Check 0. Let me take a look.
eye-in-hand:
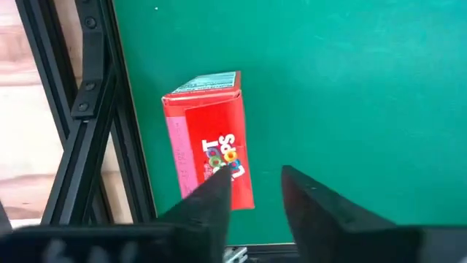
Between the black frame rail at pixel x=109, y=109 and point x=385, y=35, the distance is 25.9 centimetres.
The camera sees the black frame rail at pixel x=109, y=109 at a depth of 18.9 centimetres.
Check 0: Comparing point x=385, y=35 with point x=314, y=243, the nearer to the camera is point x=314, y=243.
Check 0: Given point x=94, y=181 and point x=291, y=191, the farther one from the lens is point x=94, y=181.
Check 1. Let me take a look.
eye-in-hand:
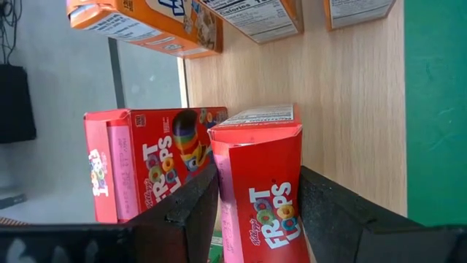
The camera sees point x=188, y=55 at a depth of 22.7 centimetres.
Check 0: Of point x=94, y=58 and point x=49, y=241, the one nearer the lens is point x=49, y=241.
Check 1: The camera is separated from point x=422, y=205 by 21.5 centimetres.
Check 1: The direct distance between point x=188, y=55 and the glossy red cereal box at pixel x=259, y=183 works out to 17.3 centimetres.
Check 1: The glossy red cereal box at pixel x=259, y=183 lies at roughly 9.3 centimetres from the camera.
